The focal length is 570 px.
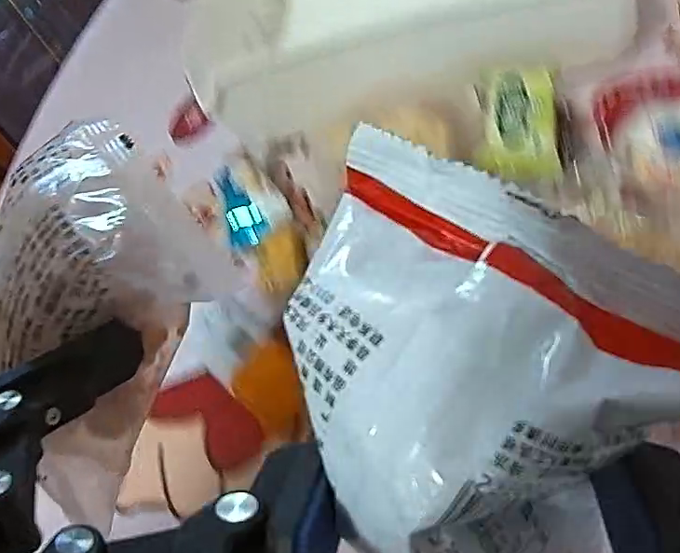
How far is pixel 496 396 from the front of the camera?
0.248 ft

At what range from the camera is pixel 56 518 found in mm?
335

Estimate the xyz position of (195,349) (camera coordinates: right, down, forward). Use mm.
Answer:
(-94, 46, 355)

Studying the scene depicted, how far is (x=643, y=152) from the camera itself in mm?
254

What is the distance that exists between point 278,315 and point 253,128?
0.451 feet

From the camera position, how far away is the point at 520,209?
0.258ft

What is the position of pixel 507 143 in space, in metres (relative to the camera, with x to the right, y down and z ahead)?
(0.089, -0.073, 0.293)

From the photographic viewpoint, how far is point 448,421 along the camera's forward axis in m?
0.08

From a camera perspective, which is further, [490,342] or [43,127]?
[43,127]

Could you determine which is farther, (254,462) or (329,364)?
(254,462)

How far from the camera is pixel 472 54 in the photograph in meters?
0.32

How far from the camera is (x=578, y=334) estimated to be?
72 millimetres

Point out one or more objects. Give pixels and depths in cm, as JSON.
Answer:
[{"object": "white-and-red pouch", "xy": [518, 353], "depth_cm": 7.5}]

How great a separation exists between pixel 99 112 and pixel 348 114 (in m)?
0.33

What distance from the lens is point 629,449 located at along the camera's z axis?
8.4 cm

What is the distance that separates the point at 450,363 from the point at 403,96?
310 millimetres

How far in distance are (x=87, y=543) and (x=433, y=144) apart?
0.921 feet
